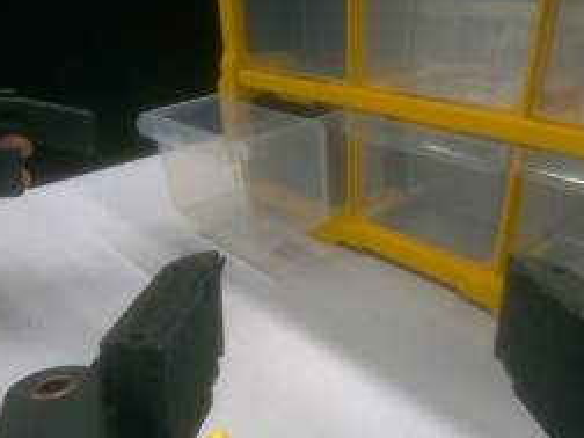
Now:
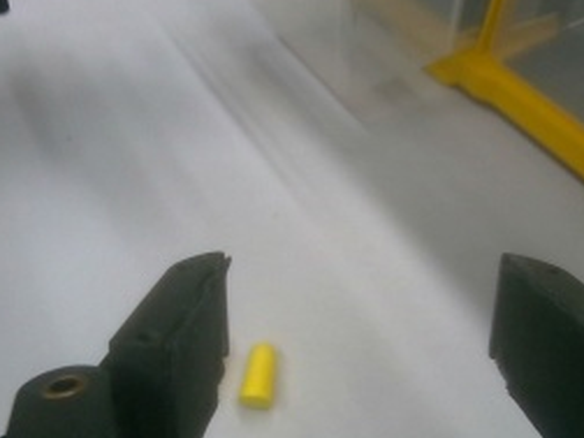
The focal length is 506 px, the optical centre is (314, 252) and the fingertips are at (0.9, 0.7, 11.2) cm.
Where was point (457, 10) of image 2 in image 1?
[326, 192]
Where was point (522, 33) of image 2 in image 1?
[377, 200]
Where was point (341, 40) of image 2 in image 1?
[248, 228]
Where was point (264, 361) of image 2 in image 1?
out of view
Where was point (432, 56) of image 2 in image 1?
[314, 223]
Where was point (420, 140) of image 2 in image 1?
[321, 282]
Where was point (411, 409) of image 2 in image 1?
out of view
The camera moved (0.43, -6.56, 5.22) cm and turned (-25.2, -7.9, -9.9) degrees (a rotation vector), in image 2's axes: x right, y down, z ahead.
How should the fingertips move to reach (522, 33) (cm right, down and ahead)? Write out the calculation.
Same point in image 1: (377, 200)
Lens distortion: small
Corrected for the turn = (377, 200) rotated by (25.2, 7.9, 9.9) degrees = (498, -36)
Disparity in y = -36 − 33 = -69 px
Pixels from centre = -36 − 252 = -288 px
Depth = (focal length × move down − pixels from centre × move ahead) / disparity = (506 × (-6.56) − (-288) × 5.22) / (-69) = (-3319.36 − (-1503.36)) / (-69) = -1816 / (-69) = 26.3 cm
Right of the camera ≈ 11.0 cm
Down from the camera ≈ -11.5 cm
From the fingertips = (right, down, depth) − fingertips = (11.0, -11.5, 26.3) − (0.9, 0.7, 11.2) = (10.1, -12.2, 15.1) cm
If I closed now, would that point be between the fingertips? no
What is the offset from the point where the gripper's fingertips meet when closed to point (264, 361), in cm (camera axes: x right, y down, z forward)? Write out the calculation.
Same point in image 1: out of view, so can't triangulate
Depth by eye ≈ 19.0 cm
Right of the camera = (x − centre x) × depth / focal length = (264 − 314) × 19.0 / 506 = -1.9 cm
Down from the camera = (y − centre y) × depth / focal length = (361 − 252) × 19.0 / 506 = 4.1 cm
From the fingertips = (right, down, depth) − fingertips = (-1.9, 4.1, 19.0) − (0.9, 0.7, 11.2) = (-2.8, 3.4, 7.8) cm
If I closed now, would that point be between the fingertips? no
